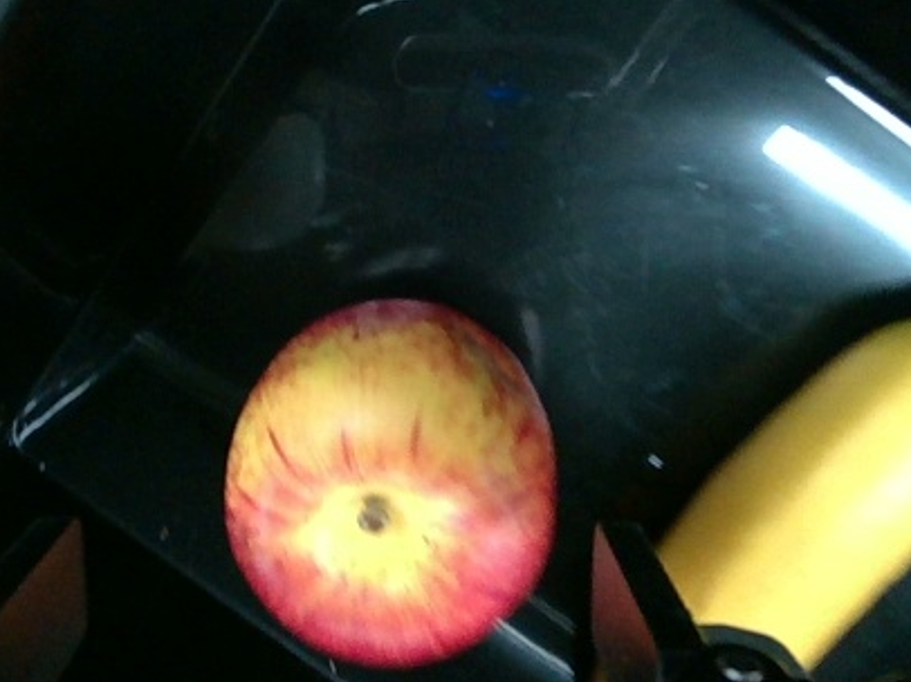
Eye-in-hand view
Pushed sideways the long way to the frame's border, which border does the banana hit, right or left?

Left.

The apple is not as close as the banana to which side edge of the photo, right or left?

Right.

